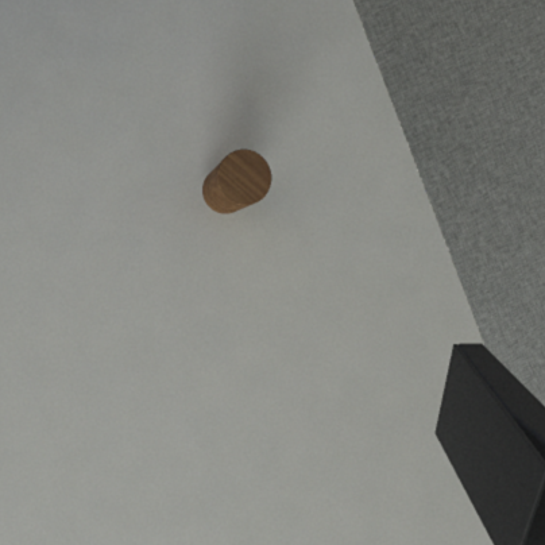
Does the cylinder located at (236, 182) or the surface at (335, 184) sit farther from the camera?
Looks like the surface at (335, 184).
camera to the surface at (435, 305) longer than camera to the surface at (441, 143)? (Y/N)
N
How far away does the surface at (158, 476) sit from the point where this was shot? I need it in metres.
Its depth is about 0.443m.
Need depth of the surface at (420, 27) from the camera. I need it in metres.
That's 1.228m.
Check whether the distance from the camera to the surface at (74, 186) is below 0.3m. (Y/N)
N
